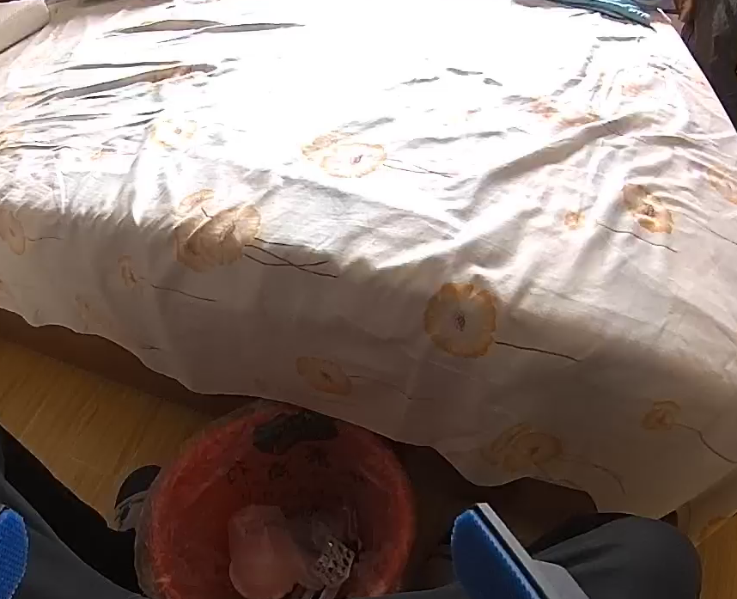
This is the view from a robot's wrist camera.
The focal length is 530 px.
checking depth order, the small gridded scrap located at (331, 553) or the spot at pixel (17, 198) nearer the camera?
spot at pixel (17, 198)

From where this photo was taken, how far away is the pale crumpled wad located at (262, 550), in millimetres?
689

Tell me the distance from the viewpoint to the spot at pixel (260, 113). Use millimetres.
643

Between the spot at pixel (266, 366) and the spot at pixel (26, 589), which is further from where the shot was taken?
spot at pixel (266, 366)

